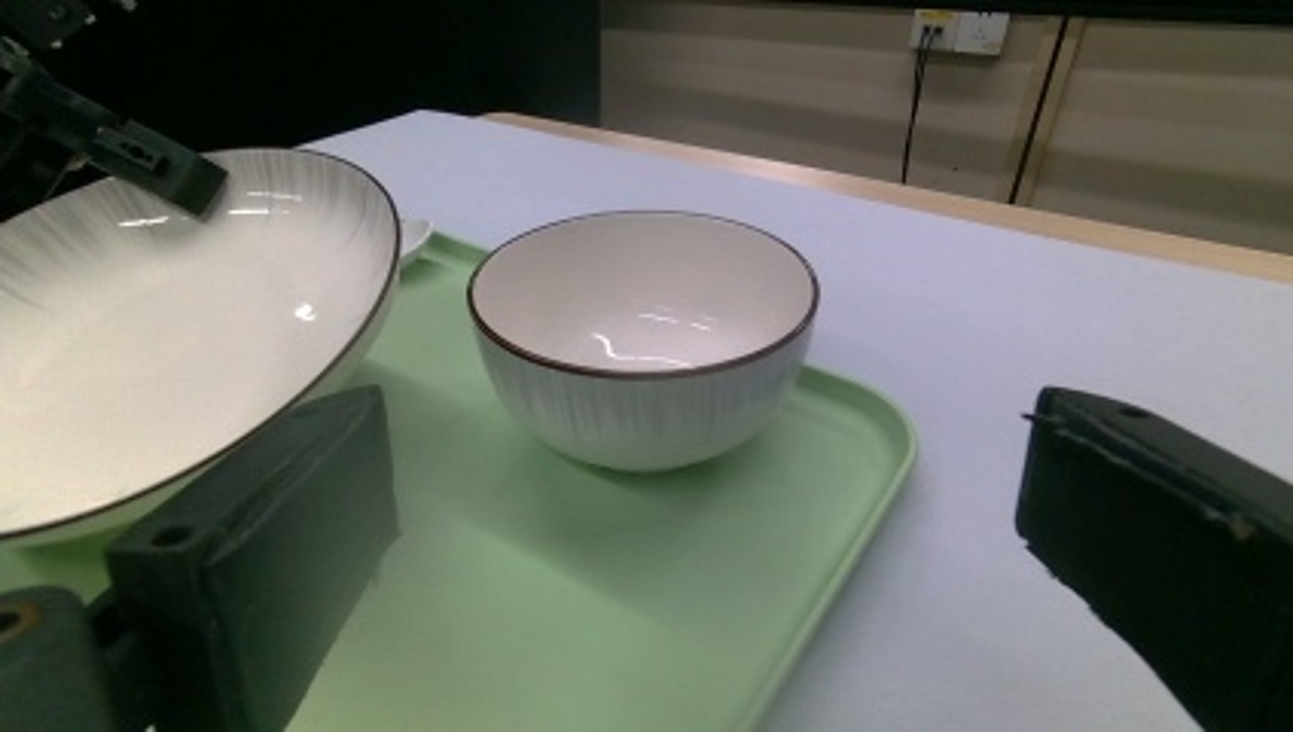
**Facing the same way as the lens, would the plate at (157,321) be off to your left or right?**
left

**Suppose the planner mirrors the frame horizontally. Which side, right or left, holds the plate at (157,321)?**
right

